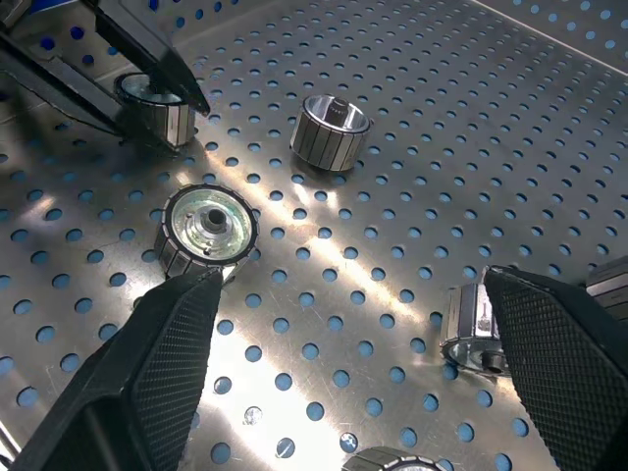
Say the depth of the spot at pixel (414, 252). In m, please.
The range from the camera to the spot at pixel (414, 252) is 0.189 m.
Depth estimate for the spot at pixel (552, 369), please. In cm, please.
The spot at pixel (552, 369) sits 7.3 cm from the camera.
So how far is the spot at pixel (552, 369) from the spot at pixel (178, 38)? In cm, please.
The spot at pixel (178, 38) lies at a distance from the spot at pixel (552, 369) of about 26.7 cm.
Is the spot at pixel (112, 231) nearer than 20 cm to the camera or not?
yes
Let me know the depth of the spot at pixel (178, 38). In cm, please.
Relative to the camera, the spot at pixel (178, 38) sits at a depth of 24.8 cm.
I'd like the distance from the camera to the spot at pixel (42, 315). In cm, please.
Seen from the camera, the spot at pixel (42, 315) lies at a depth of 14.6 cm.
